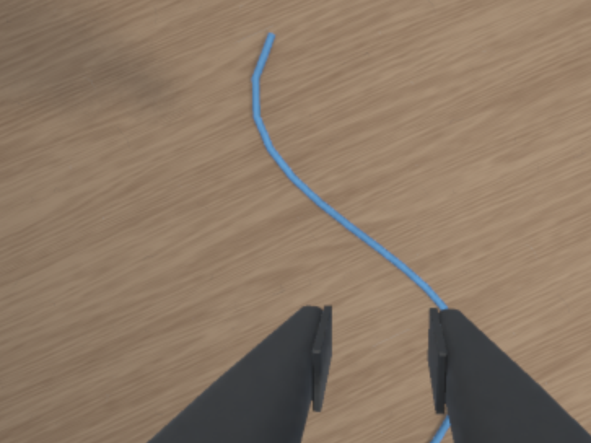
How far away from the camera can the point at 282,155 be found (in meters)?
0.341

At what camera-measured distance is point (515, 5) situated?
31.2 centimetres

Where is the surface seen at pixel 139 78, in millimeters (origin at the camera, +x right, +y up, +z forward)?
(-101, 95, 350)

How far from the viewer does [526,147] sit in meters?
0.319

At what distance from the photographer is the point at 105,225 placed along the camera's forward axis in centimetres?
36.0

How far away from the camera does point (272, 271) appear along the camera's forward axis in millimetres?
348

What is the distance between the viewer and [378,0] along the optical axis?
1.063 feet

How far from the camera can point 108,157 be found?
1.169ft

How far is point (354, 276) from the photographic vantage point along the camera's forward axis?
34.1 centimetres

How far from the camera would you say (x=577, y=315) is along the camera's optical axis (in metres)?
0.323
